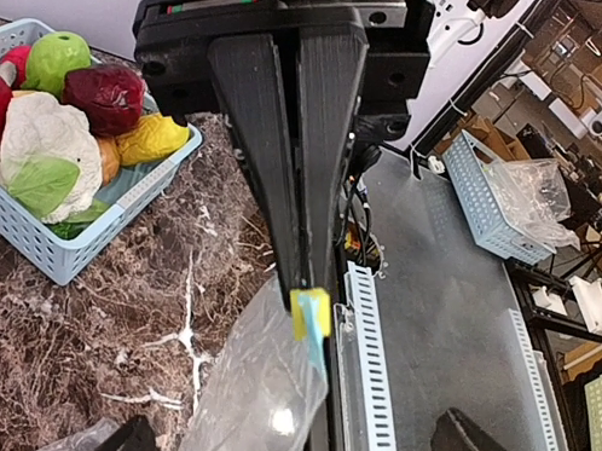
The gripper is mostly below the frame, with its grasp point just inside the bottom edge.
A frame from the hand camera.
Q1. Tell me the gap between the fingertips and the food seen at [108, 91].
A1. I estimate 13.9 inches.

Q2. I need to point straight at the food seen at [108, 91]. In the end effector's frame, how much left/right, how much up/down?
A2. You'd move 6.7 inches left and 2.0 inches up.

